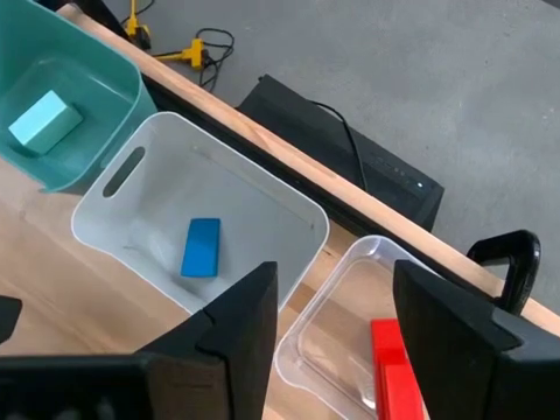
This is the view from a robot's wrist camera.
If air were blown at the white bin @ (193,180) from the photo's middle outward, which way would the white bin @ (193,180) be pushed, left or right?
left
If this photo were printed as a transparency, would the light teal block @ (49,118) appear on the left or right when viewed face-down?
right
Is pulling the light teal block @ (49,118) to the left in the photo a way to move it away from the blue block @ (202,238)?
yes
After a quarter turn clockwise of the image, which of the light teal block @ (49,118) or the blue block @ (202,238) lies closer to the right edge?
the light teal block
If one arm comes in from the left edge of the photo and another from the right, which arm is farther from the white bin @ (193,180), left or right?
right
